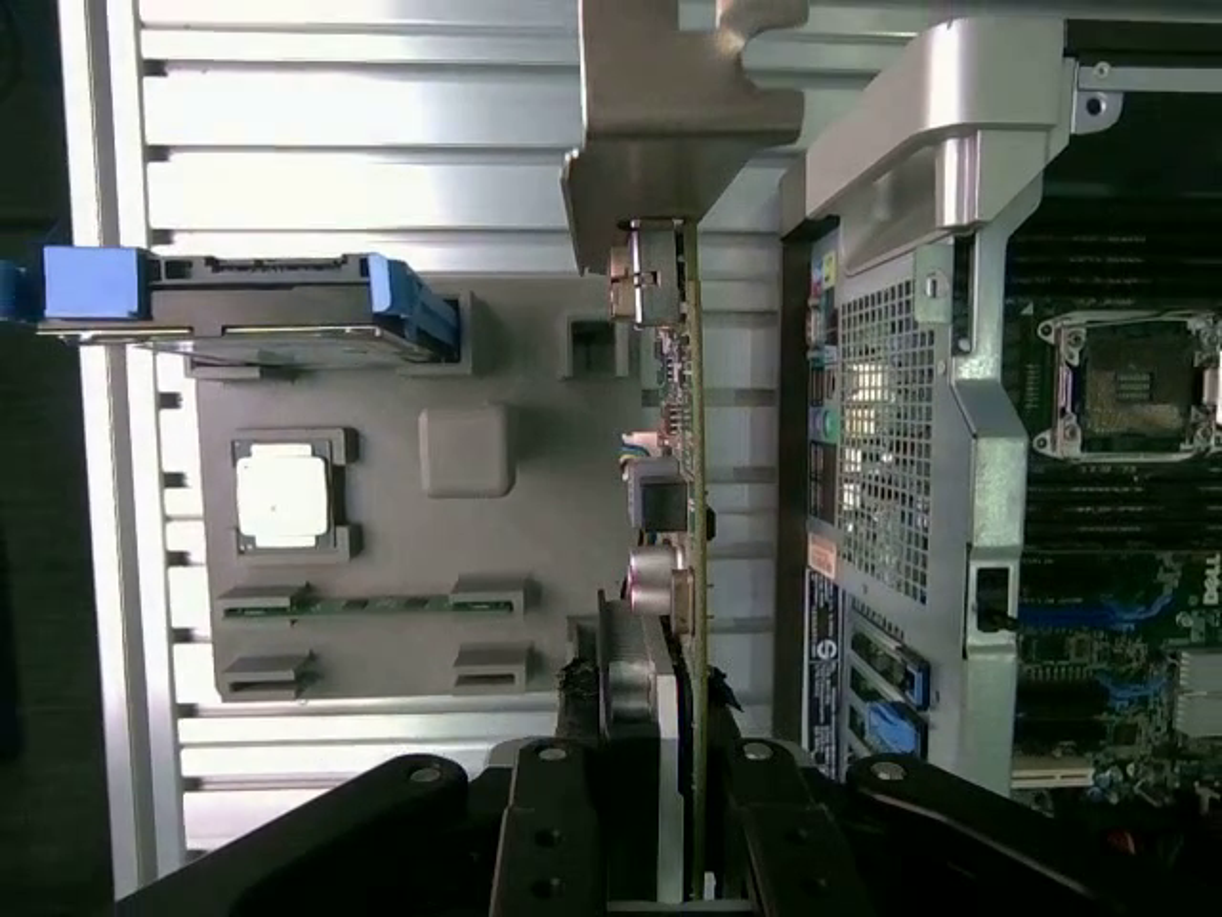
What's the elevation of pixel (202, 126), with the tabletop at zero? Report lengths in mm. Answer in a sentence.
Pixel (202, 126) is 0 mm above the tabletop.
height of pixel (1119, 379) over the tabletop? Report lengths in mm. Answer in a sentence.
Measured up from the tabletop, pixel (1119, 379) is at 18 mm.
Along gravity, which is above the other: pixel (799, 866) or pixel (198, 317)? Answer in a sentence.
The one that's higher is pixel (799, 866).
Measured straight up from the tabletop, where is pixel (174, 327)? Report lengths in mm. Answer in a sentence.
Pixel (174, 327) is 155 mm above the tabletop.
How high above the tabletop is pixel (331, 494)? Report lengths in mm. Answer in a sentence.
Measured up from the tabletop, pixel (331, 494) is at 18 mm.
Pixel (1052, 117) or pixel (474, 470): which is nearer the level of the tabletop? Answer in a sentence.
Of pixel (1052, 117) and pixel (474, 470), pixel (474, 470) is lower.
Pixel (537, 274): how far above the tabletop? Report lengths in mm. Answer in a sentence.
Measured up from the tabletop, pixel (537, 274) is at 0 mm.
